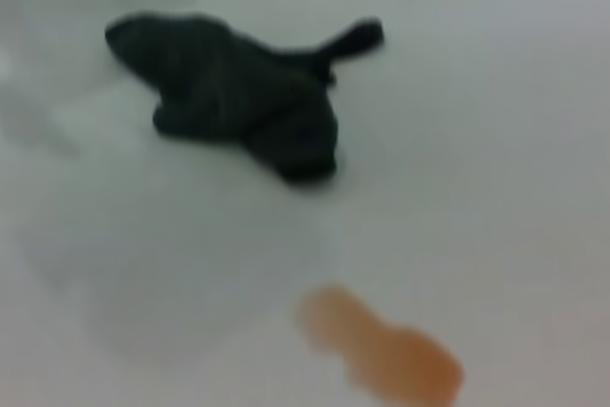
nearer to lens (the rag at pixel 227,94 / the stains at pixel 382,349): the stains
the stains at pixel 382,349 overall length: 66 mm
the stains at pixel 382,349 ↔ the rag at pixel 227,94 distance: 137 mm
